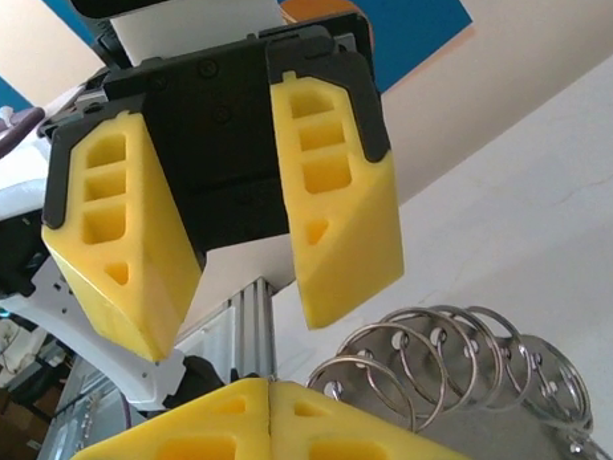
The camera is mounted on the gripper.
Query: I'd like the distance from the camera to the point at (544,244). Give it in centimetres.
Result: around 55.6 centimetres
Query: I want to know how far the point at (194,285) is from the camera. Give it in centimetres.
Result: around 15.6 centimetres
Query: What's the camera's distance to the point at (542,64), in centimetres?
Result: around 75.7 centimetres
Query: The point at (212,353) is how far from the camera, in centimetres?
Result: around 82.7 centimetres
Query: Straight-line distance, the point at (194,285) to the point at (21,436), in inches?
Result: around 126.6 inches
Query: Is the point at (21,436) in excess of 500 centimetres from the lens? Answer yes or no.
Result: no
